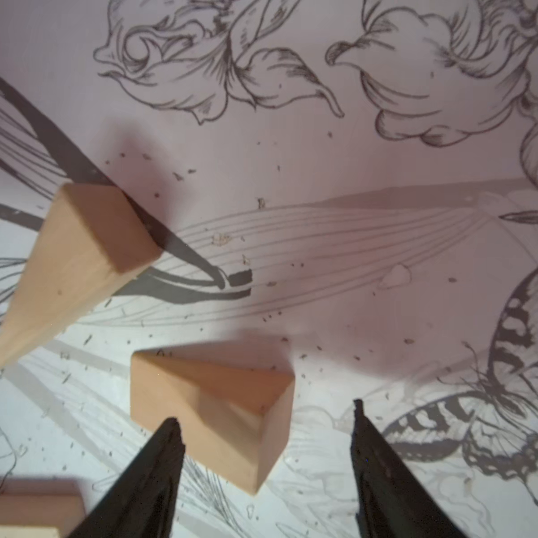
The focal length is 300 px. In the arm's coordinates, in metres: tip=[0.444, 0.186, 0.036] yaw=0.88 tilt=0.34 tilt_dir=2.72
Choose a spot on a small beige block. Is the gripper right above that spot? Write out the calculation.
Small beige block: pixel (232, 406)
Where the gripper would land: (267, 434)
Gap right in the image ≈ -0.012 m
Gap up in the image ≈ 0.007 m
Image right, in the arm's axes = (cos(yaw), sin(yaw)) = (cos(0.88), sin(0.88)) = (0.637, 0.771)
Image up, in the arm's axes = (-sin(yaw), cos(yaw)) = (-0.771, 0.637)
Move = gap right × image right + gap up × image up = -0.012 × (0.637, 0.771) + 0.007 × (-0.771, 0.637) = (-0.013, -0.005) m
New position = tip + move = (0.444, 0.186) + (-0.013, -0.005) = (0.431, 0.181) m
Distance to move = √((-0.013)² + (-0.005)²) = 0.014 m
Lined up (within 0.02 m)? 0.014 < 0.02, so yes
